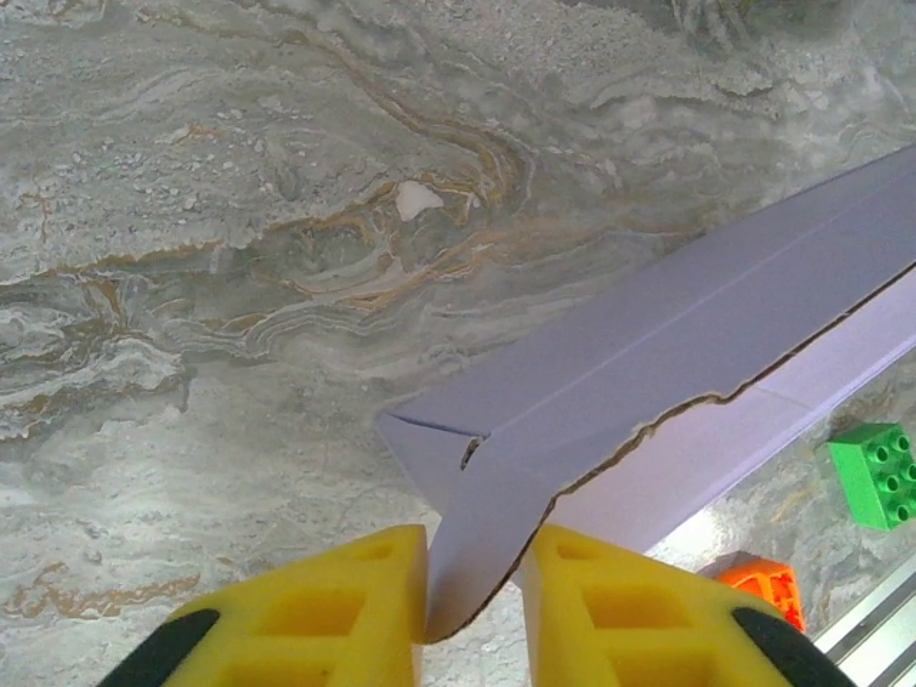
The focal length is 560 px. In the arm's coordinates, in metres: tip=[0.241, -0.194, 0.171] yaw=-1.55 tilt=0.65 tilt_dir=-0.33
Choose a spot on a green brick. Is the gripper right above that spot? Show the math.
Green brick: at (873, 458)
Where the gripper would land: (380, 479)
Offset right in the picture: about 0.249 m
Offset up in the picture: about 0.008 m
Picture right, in the arm's axes = (cos(yaw), sin(yaw)) = (cos(-1.55), sin(-1.55)) = (0.021, -1.000)
Picture up, in the arm's axes = (-sin(yaw), cos(yaw)) = (1.000, 0.021)
Move = offset right * picture right + offset up * picture up = 0.249 * (0.021, -1.000) + 0.008 * (1.000, 0.021) = (0.013, -0.249) m
New position = tip + move = (0.241, -0.194) + (0.013, -0.249) = (0.254, -0.443) m
Length of the move = sqrt(0.013^2 + (-0.249)^2) = 0.249 m
Lined up (within 0.02 m)? 0.249 >= 0.02, so no
